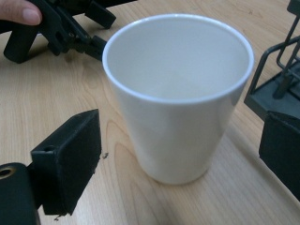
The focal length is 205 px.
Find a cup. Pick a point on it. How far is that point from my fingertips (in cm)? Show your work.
Where the fingertips would meet: pixel (176, 124), depth: about 11.2 cm
Cup: pixel (177, 94), depth: about 15.5 cm
Ahead = object depth - fingertip depth = 15.5 - 11.2 = 4.3 cm
Right of the fingertips: about 0.5 cm
Down from the fingertips: about -2.0 cm
Distance = sqrt(ahead^2 + right^2 + down^2) = sqrt(4.3^2 + 0.5^2 + (-2.0)^2) = 4.8 cm
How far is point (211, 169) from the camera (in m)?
0.167
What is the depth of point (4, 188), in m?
0.052
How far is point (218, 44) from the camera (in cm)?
12.3
